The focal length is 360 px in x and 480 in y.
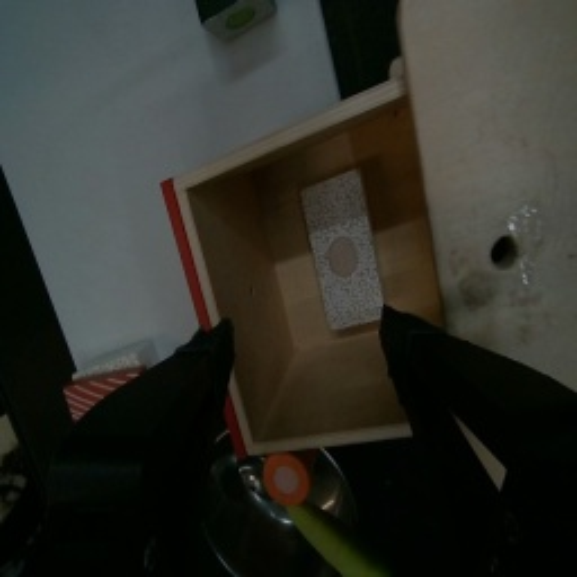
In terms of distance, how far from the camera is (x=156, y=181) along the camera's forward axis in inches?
10.74

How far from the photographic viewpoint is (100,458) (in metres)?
0.071

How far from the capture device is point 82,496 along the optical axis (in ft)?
0.229

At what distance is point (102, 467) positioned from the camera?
0.070 m

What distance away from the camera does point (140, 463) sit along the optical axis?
0.070 metres

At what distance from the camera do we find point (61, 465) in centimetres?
7.0

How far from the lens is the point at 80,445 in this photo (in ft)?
0.238

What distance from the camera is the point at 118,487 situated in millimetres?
70

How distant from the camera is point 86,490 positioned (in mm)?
70
